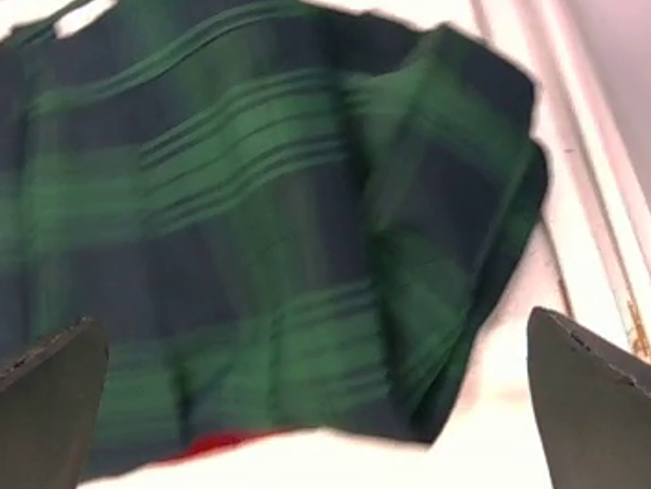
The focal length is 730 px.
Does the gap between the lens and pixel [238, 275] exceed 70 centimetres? No
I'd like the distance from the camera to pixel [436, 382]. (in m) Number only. 0.294
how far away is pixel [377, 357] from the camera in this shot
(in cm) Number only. 27.2
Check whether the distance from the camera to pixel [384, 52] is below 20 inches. Yes
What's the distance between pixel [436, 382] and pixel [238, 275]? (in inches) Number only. 3.5
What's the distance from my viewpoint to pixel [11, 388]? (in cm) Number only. 10.9
